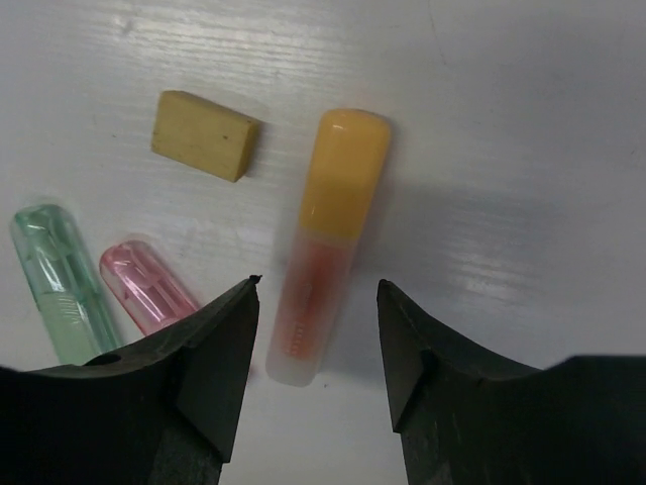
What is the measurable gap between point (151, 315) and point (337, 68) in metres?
0.125

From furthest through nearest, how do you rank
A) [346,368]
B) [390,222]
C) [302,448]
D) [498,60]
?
[302,448]
[346,368]
[390,222]
[498,60]

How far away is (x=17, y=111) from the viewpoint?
150 mm

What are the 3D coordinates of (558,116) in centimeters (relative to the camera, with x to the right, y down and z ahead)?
(7.5, -4.1, 13.1)

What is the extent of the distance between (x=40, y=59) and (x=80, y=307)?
0.100m

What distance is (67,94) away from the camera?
0.146 metres

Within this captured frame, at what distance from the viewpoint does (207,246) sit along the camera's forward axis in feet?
0.536

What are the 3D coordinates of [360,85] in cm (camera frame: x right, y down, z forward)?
(1.0, -5.2, 13.4)

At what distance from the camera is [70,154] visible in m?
0.155

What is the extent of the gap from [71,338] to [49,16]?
0.130 m

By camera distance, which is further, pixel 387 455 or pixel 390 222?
pixel 387 455

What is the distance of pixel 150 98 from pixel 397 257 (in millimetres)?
109

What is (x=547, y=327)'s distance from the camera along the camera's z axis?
0.527ft

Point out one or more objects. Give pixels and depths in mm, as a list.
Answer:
- orange marker (328, 232): 139 mm

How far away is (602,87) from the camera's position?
0.413ft

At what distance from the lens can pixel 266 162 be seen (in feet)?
0.484

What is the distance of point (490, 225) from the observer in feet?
0.483

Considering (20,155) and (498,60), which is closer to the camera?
(498,60)
